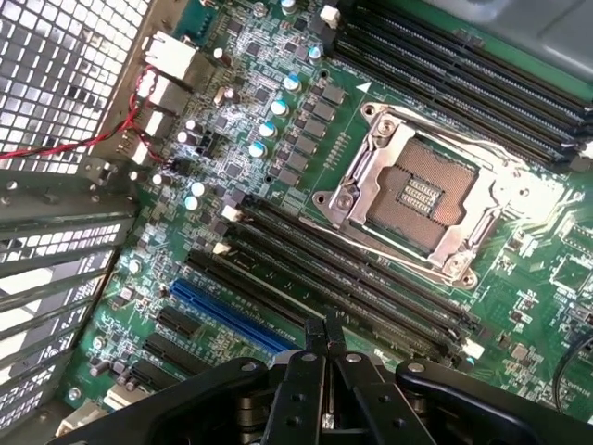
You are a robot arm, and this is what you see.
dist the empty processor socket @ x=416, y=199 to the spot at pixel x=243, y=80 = 12.0 centimeters.
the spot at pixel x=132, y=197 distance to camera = 22.6 centimeters.
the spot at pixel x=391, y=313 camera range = 20.5 centimeters.
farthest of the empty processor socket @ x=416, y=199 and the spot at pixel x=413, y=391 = The empty processor socket @ x=416, y=199.
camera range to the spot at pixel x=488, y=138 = 19.4 centimeters.
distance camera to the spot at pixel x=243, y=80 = 21.0 centimeters.
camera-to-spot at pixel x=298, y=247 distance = 20.8 centimeters.
